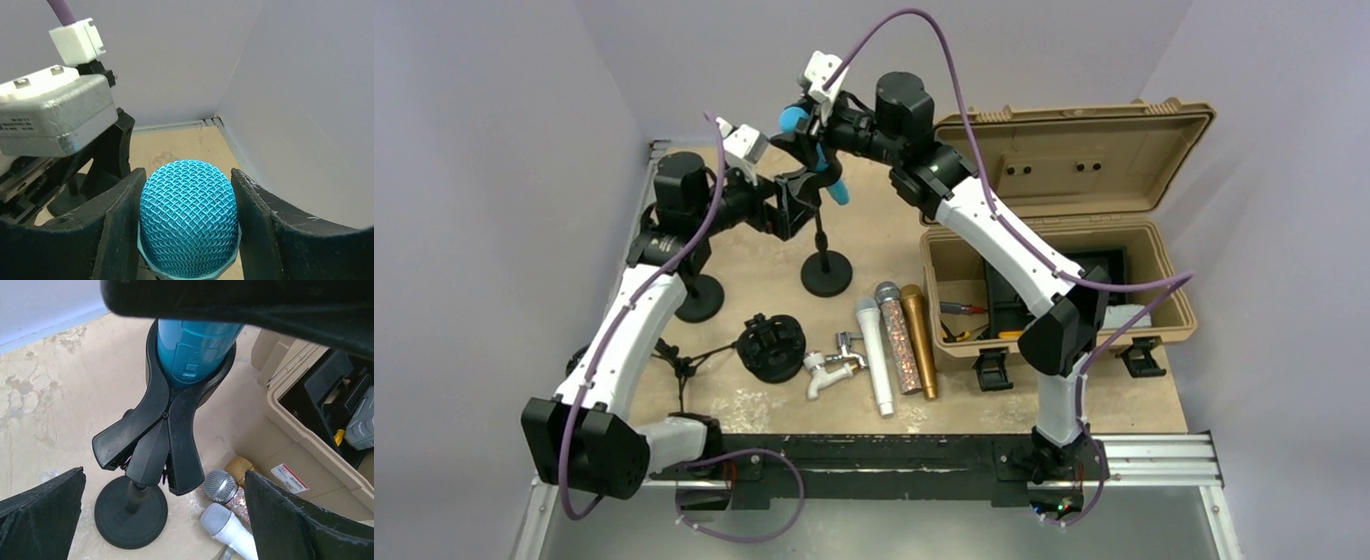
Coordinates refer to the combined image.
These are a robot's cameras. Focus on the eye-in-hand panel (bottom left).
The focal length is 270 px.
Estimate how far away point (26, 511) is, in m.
0.090
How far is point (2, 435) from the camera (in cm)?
41.8
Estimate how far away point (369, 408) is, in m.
0.510
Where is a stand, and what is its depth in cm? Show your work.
Pixel: (130, 514)
Opposite edges: (95, 503), (164, 525)
Size in pixels = √((164 − 95)² + (525 − 503)²) = 72 px
Actual size ≈ 10.9 cm
Depth = focal length × actual size / size in pixels = 270 × 10.9 / 72 = 40.9 cm
